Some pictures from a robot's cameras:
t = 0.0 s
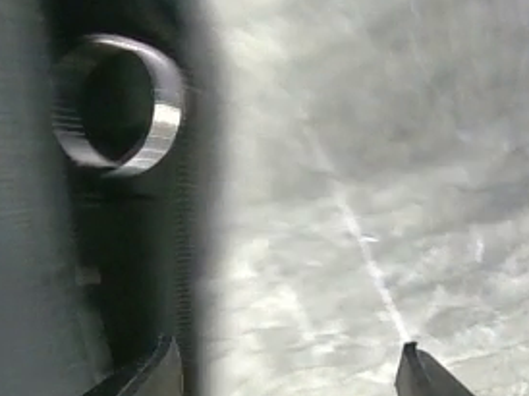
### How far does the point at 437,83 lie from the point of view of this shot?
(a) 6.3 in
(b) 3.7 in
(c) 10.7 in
(a) 6.3 in

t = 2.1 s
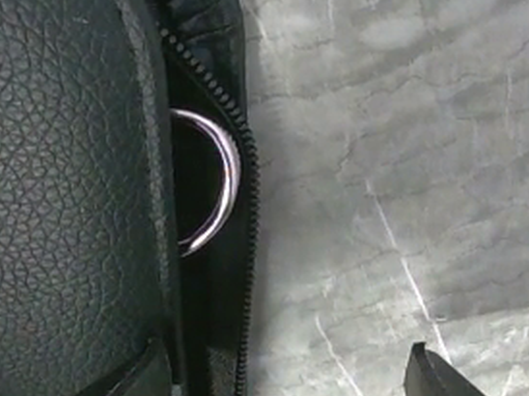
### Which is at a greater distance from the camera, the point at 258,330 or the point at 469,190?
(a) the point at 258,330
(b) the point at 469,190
(a) the point at 258,330

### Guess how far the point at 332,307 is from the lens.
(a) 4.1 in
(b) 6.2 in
(b) 6.2 in

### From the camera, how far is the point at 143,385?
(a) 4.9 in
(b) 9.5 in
(a) 4.9 in

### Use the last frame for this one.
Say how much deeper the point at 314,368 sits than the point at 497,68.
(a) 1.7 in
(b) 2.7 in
(a) 1.7 in

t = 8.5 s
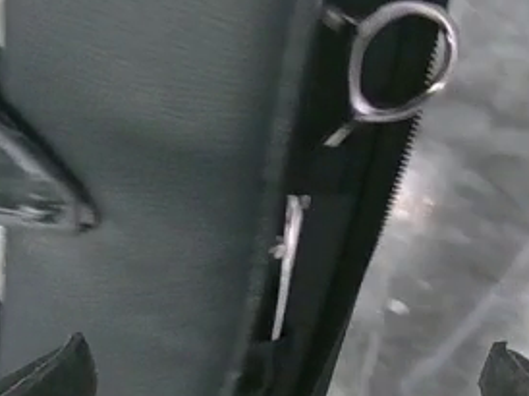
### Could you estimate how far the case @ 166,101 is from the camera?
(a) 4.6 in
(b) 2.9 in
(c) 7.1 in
(c) 7.1 in

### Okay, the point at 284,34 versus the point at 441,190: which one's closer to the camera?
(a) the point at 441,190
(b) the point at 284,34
(b) the point at 284,34

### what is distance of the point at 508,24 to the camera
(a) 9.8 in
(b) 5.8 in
(a) 9.8 in

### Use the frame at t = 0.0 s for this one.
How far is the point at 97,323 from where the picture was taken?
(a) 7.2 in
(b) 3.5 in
(a) 7.2 in

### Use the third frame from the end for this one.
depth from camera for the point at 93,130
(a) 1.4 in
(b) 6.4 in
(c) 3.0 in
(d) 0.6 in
(b) 6.4 in

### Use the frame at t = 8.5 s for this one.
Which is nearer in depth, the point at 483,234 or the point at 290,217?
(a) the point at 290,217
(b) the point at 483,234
(a) the point at 290,217

